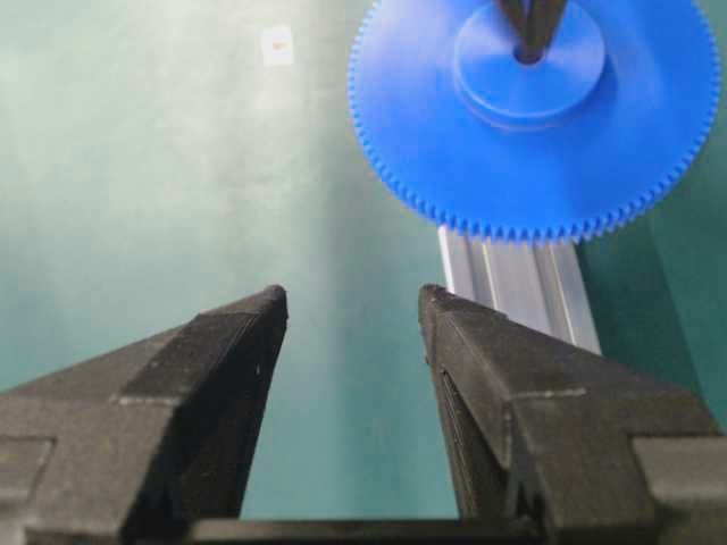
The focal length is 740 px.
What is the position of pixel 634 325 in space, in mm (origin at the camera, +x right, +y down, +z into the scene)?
(127, 19, 342)

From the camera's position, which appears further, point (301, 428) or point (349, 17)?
point (349, 17)

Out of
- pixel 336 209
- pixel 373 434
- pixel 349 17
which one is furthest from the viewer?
pixel 349 17

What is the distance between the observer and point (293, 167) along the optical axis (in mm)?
411

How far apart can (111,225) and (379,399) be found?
0.601 feet

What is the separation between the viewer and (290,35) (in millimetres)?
457

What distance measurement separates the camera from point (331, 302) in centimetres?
36.9

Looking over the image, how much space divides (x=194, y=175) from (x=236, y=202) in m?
0.033

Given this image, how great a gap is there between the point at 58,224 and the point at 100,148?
0.177 feet

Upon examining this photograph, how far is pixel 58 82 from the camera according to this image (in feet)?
1.533

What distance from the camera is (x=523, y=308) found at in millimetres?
340

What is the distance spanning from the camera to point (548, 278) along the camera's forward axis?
34.5cm

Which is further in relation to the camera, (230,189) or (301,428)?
(230,189)

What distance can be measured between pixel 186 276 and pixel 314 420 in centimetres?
10.7

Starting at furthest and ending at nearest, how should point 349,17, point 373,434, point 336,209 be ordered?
point 349,17
point 336,209
point 373,434

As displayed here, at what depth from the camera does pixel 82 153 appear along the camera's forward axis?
0.437 meters

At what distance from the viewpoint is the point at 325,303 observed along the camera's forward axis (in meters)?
0.369

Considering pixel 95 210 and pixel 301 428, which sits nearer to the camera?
pixel 301 428

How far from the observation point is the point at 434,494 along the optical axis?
31.9cm

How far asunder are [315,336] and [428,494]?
9.3 cm

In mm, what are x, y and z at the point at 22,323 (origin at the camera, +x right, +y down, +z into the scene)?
(-177, 21, 388)

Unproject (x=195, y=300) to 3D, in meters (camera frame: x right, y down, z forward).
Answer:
(-0.084, 0.009, 0.380)

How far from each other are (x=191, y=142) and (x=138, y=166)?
0.110 ft
